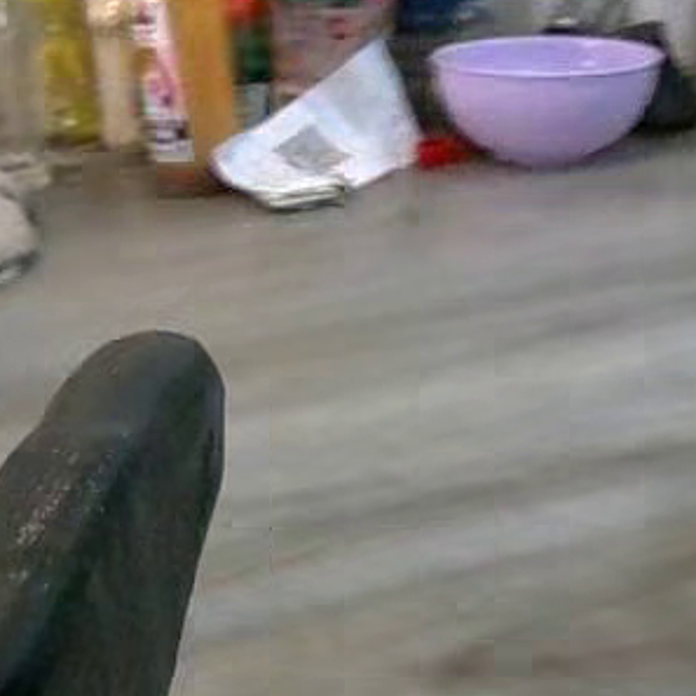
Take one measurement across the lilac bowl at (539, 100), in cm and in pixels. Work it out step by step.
Real size ≈ 12.2 cm
Opposite edges: (444, 100), (647, 100)
Apparent size = 647 - 444 = 203 px
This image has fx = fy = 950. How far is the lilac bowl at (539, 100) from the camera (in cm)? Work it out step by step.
Distance = focal length * real size / apparent size = 950 * 12.2 / 203 = 57.1 cm
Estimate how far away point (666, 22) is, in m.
0.673
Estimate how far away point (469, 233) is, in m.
0.485
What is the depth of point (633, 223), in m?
0.490
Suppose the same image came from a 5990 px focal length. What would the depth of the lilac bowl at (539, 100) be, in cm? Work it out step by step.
Distance = focal length * real size / apparent size = 5990 * 12.2 / 203 = 360.0 cm
